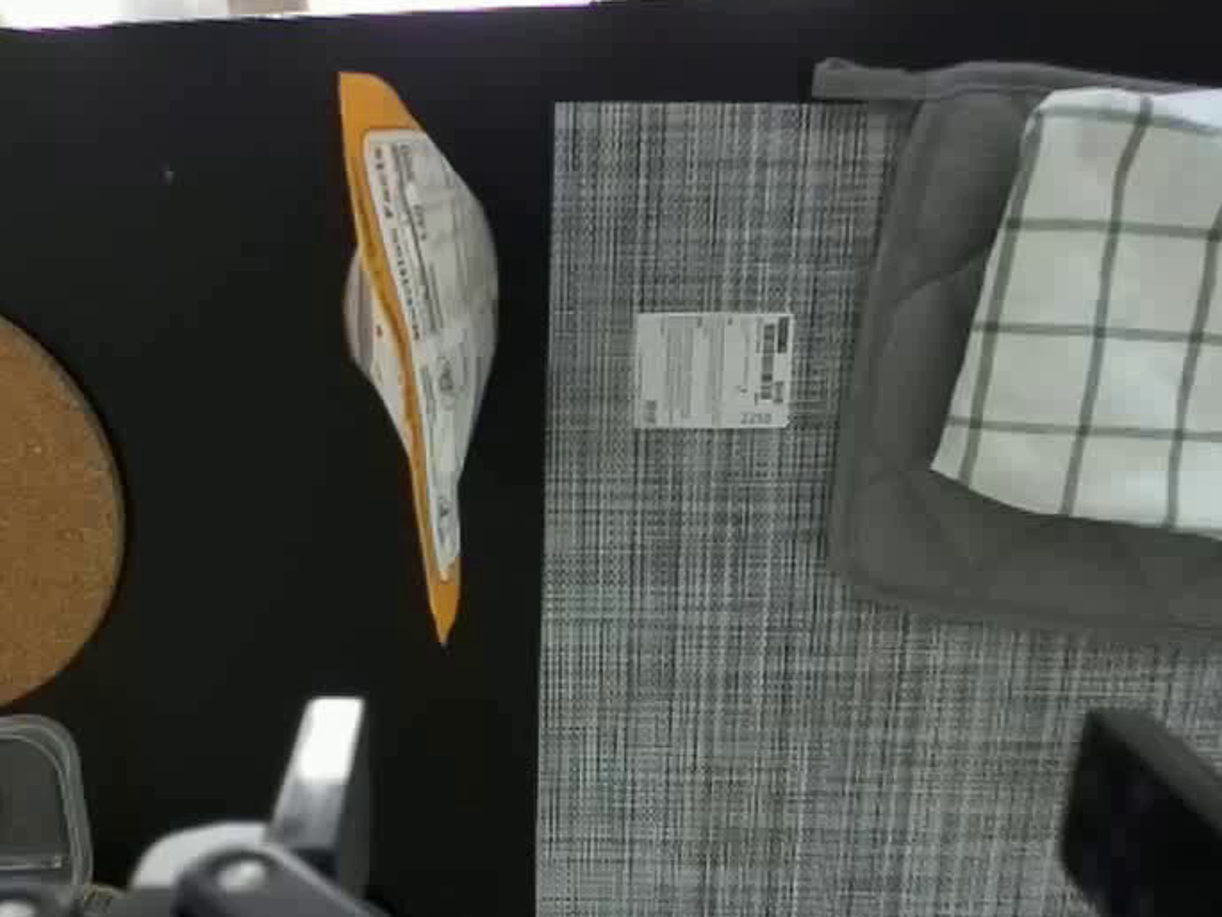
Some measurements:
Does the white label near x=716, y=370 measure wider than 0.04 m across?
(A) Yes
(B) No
(A) Yes
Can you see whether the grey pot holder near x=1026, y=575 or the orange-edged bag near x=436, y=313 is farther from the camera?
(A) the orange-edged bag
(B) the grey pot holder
(B) the grey pot holder
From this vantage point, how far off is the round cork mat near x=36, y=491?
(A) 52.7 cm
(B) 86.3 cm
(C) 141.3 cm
(A) 52.7 cm
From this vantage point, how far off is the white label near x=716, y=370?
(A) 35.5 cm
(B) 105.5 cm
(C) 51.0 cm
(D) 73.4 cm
(C) 51.0 cm
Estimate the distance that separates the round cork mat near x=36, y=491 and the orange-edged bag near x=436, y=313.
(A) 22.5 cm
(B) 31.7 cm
(A) 22.5 cm
